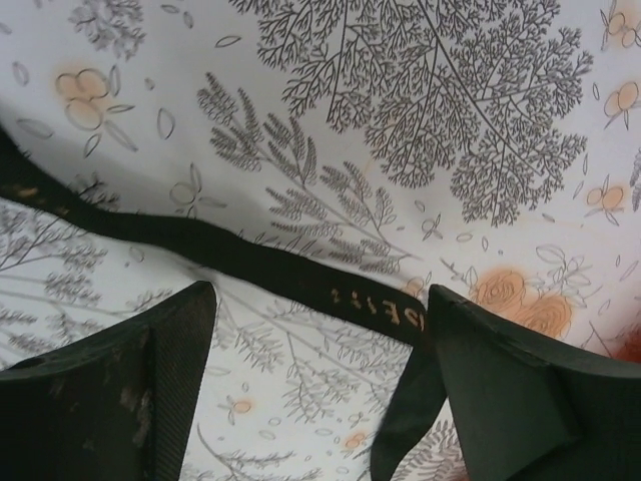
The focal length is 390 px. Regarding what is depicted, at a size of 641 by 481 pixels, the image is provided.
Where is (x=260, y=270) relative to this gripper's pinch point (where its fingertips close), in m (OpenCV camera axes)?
(-0.024, -0.007, 0.008)

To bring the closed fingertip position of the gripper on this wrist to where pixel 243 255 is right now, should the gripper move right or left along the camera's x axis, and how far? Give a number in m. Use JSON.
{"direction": "left", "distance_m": 0.029}

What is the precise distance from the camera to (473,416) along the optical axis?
10.5 cm

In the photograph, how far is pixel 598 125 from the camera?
0.160 meters

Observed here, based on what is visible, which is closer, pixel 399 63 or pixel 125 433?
pixel 125 433

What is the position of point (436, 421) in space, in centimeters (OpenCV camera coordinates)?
(7.4, 11.2, 24.2)

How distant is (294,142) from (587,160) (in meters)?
0.129

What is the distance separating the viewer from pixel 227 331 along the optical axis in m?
0.171

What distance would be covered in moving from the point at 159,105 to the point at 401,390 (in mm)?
185

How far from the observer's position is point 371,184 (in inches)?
5.94

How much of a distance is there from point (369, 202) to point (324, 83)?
49mm

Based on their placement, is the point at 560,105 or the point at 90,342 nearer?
the point at 90,342

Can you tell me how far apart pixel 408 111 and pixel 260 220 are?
0.219ft

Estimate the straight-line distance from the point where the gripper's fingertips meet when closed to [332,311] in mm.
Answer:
28

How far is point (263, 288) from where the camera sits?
0.534 ft

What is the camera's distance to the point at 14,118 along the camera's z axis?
11.4 centimetres

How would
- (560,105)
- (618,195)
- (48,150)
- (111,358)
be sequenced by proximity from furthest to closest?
(618,195), (560,105), (48,150), (111,358)

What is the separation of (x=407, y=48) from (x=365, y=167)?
4.2 centimetres

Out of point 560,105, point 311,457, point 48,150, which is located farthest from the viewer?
point 311,457

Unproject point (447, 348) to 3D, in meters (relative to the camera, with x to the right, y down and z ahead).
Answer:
(0.042, 0.034, 0.126)

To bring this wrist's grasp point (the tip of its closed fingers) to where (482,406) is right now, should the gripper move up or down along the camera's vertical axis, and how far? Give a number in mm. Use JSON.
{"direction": "down", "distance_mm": 23}

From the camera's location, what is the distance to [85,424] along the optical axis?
7.1cm

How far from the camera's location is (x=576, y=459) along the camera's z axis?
65mm

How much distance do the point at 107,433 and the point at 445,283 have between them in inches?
5.90

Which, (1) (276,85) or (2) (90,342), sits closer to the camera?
(2) (90,342)

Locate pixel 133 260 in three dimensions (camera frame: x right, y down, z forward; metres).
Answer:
(-0.068, 0.007, 0.145)

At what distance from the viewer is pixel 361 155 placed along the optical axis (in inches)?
5.67
